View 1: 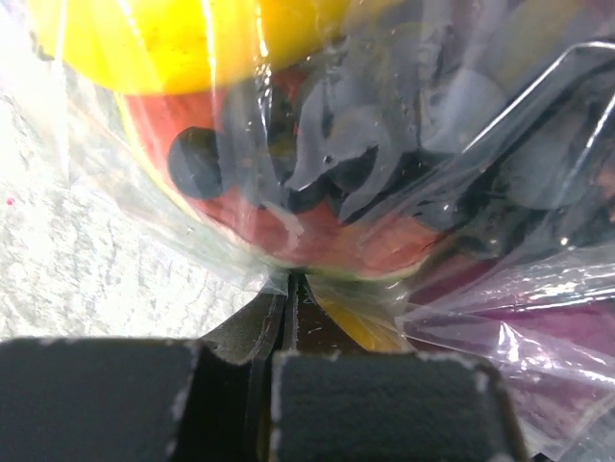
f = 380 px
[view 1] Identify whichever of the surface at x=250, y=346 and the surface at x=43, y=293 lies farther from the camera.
the surface at x=43, y=293
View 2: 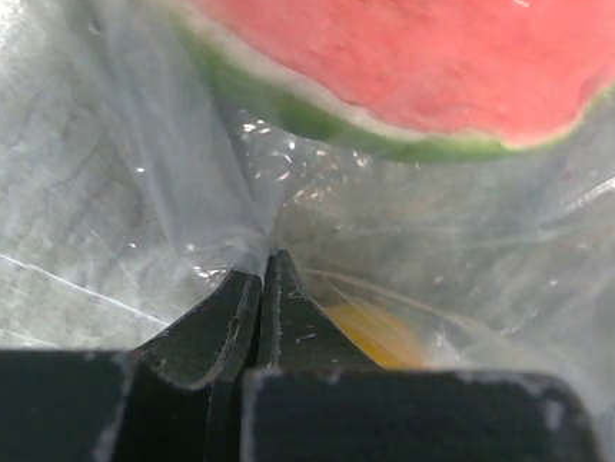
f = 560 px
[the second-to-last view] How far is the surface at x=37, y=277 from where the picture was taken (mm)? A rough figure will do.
roughly 183 millimeters
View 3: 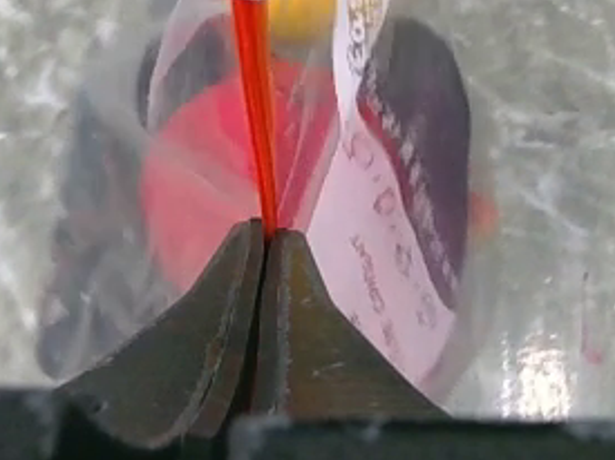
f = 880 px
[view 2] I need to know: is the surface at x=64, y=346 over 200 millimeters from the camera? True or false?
false
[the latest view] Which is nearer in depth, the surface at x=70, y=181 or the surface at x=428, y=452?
the surface at x=428, y=452
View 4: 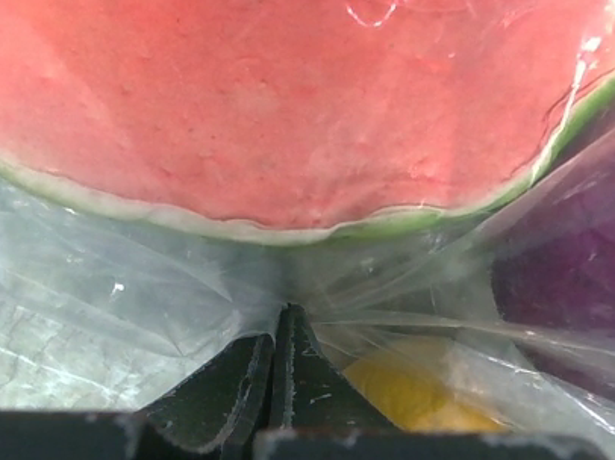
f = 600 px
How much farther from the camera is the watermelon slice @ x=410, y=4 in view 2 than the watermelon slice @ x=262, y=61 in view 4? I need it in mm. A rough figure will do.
28 millimeters
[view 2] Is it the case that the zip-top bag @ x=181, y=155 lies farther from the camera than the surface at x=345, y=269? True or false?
false
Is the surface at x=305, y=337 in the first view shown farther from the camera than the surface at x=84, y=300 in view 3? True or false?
false
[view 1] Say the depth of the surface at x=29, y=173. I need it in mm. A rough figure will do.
roughly 157 millimeters
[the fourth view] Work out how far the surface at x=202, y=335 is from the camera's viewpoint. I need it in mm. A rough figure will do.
roughly 155 millimeters
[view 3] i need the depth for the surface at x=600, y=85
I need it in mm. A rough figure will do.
roughly 409 millimeters
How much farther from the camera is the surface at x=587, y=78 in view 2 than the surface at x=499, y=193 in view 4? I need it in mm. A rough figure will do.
43 millimeters
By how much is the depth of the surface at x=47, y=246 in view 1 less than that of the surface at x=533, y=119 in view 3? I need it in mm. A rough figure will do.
235 millimeters
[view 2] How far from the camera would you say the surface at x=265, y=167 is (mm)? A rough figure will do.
roughly 151 millimeters
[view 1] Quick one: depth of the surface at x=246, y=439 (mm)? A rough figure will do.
roughly 61 millimeters
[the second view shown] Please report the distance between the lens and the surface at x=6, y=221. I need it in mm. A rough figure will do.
roughly 143 millimeters
